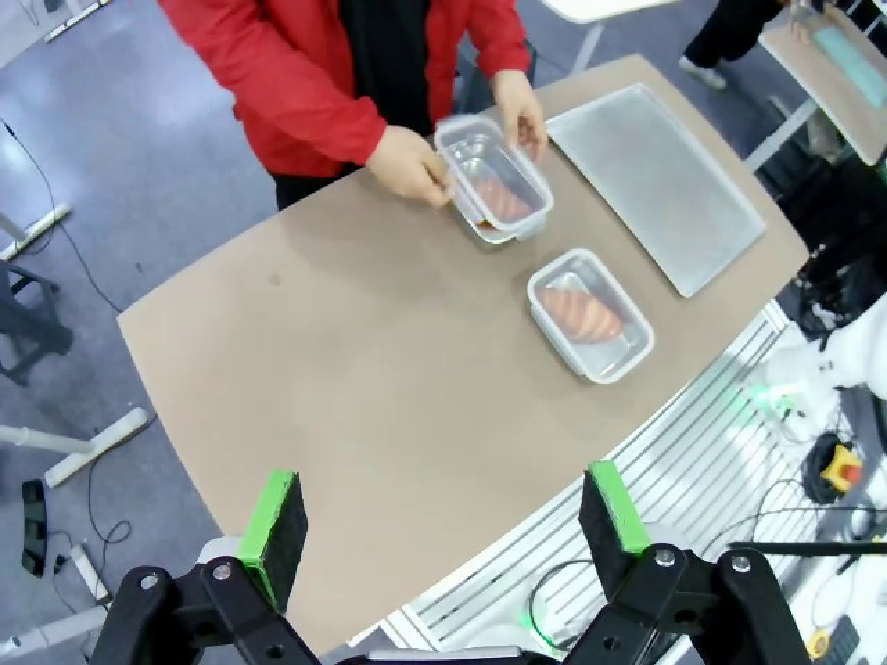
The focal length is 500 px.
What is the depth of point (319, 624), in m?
0.596
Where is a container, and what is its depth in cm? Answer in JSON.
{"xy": [604, 360], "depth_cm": 73.7}
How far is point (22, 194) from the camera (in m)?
1.605
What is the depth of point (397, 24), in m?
0.602
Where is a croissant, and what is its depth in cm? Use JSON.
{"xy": [580, 315], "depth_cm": 71.5}
